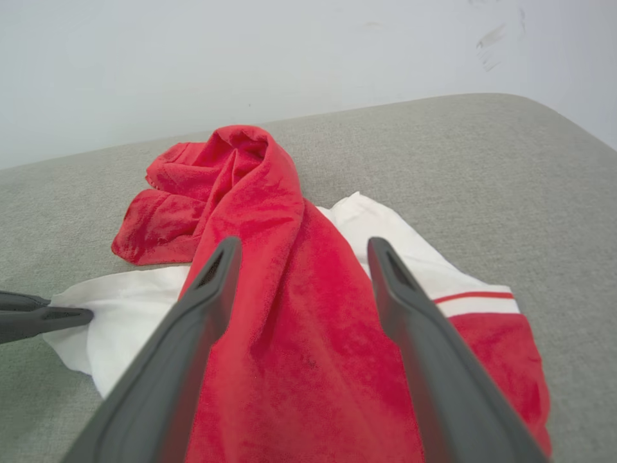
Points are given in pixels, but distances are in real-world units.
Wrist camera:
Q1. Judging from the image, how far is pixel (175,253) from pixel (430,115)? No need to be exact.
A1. 328 mm.

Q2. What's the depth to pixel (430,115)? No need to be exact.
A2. 381 mm.

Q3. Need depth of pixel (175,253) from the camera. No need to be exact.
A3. 234 mm.

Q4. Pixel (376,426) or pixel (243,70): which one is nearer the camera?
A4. Pixel (376,426).

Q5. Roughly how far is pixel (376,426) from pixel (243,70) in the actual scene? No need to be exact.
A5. 570 mm.

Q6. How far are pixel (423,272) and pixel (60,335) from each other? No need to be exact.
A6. 237 mm.

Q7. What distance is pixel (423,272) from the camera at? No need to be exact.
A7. 195 mm.

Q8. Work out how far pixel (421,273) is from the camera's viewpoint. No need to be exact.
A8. 195 mm.

